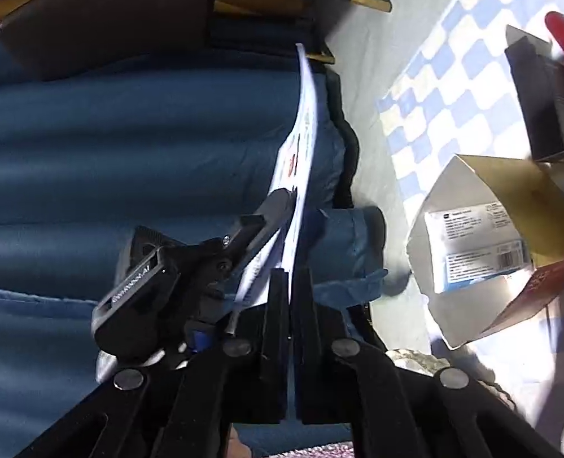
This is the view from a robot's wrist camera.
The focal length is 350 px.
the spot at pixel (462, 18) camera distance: 40.2 cm
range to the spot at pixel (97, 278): 65.4 cm
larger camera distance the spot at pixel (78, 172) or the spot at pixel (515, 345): the spot at pixel (78, 172)
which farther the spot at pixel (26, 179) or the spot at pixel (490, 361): the spot at pixel (26, 179)
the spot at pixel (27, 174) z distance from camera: 64.1 cm
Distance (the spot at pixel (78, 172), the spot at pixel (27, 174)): 13.5 cm
